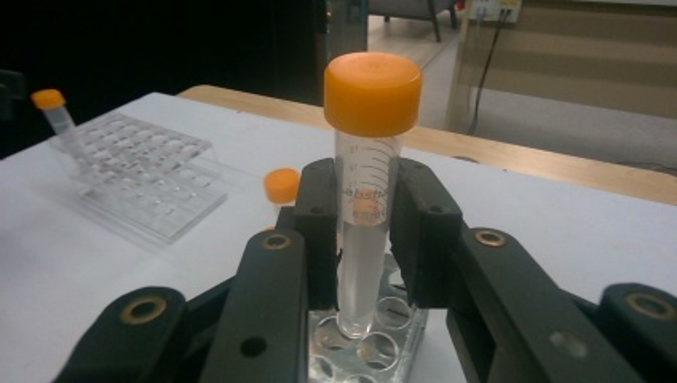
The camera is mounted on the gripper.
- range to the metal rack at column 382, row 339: 18 cm
